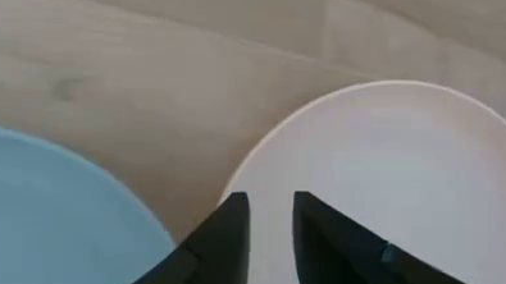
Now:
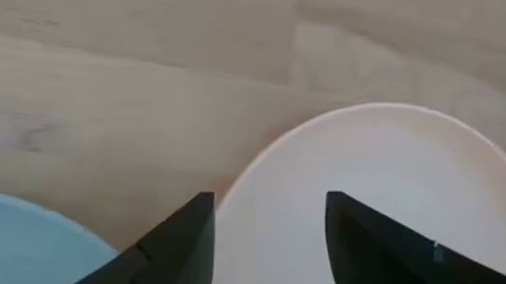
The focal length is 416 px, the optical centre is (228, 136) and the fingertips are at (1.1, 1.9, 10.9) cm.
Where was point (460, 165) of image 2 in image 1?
[480, 149]
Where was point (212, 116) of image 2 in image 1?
[237, 81]
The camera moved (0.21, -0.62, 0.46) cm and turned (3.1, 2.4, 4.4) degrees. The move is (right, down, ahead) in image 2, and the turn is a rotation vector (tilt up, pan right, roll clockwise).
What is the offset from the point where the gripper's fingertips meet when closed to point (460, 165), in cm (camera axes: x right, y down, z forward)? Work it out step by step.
Same point in image 1: (480, 149)
Lens distortion: small, but the shift is too small to rely on once the turn is undone
Estimated depth ≈ 21.4 cm
Right of the camera ≈ 12.1 cm
Down from the camera ≈ 1.5 cm
From the fingertips = (right, down, depth) − fingertips = (12.1, 1.5, 21.4) − (1.1, 1.9, 10.9) = (11.0, -0.4, 10.5) cm
Would closing now pinch that exact spot? no
